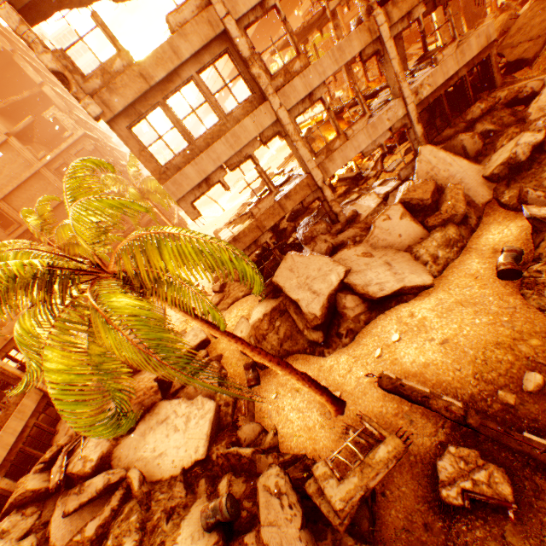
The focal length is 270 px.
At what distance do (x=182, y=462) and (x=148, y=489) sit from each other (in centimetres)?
112

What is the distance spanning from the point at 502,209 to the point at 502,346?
5.50 meters

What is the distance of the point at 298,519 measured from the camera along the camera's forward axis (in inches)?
227

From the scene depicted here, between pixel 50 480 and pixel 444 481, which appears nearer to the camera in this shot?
pixel 444 481

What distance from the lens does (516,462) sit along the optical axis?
500 centimetres

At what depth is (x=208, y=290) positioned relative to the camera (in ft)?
61.7

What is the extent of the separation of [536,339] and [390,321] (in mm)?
3288

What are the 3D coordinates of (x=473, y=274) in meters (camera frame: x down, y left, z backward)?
(0.04, -6.02, -8.21)

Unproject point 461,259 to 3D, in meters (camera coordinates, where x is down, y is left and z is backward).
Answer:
(-0.43, -6.13, -8.86)

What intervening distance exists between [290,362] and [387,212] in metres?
6.92

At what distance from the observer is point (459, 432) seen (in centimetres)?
567

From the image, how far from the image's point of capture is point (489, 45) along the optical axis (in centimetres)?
1195

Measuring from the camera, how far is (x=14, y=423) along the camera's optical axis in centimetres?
1243

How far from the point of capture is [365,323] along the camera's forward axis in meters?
9.13

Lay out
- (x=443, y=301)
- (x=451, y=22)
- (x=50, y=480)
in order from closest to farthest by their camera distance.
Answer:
(x=443, y=301) < (x=50, y=480) < (x=451, y=22)

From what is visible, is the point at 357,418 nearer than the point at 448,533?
No

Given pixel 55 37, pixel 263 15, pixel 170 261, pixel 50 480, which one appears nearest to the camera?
pixel 170 261

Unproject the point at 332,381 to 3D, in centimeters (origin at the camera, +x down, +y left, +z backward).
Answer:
(341, -186, -855)

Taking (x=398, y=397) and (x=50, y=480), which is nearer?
(x=398, y=397)

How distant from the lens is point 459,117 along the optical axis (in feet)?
38.7

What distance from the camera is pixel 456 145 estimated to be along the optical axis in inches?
438

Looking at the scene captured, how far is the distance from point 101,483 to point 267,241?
1020cm

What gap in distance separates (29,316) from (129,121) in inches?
256
